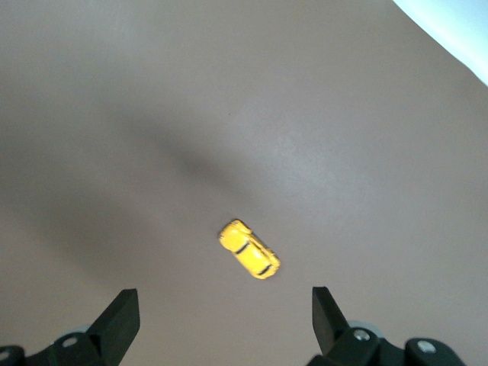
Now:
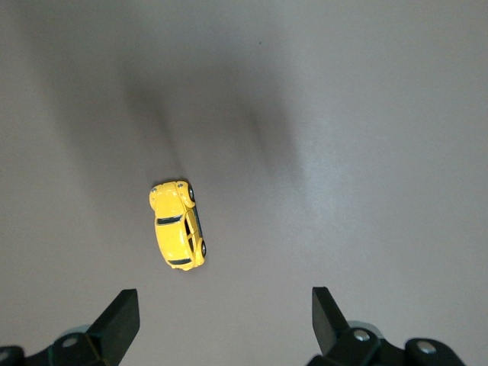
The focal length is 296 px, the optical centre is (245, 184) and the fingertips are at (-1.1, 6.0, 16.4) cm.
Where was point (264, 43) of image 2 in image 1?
[233, 113]
